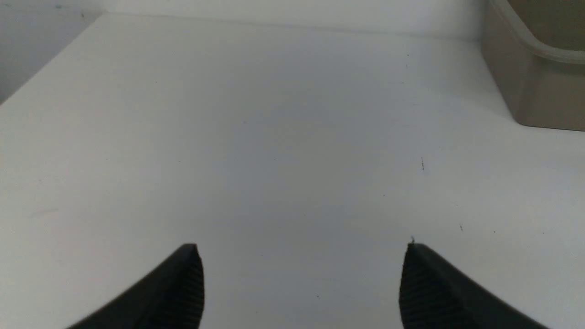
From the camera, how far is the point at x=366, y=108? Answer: Around 41.9 centimetres.
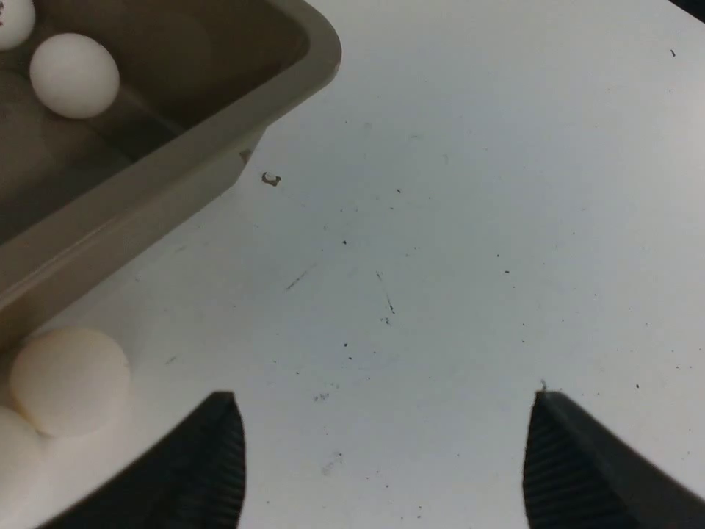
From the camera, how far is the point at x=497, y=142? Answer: Around 42.7 centimetres.
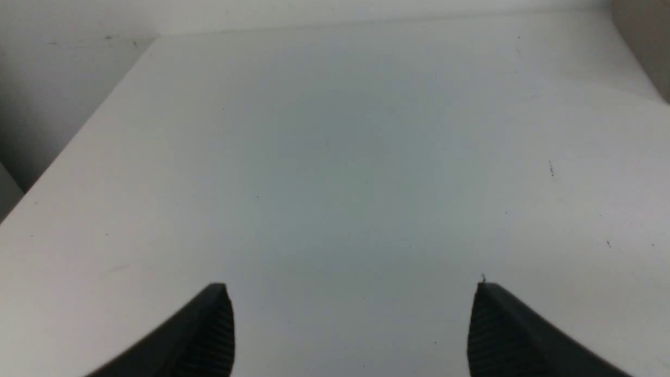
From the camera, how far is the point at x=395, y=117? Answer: Around 41.3 centimetres.
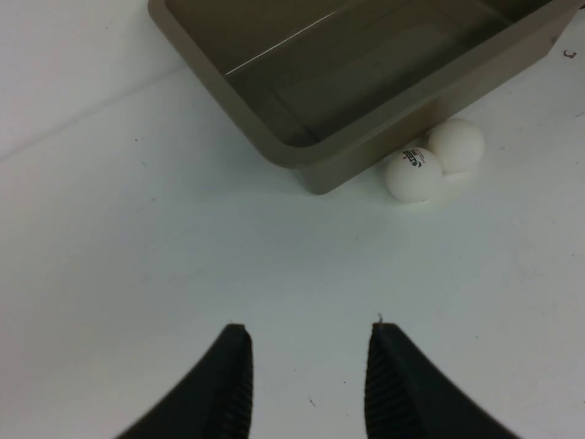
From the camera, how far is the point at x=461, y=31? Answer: Around 50.0 centimetres.
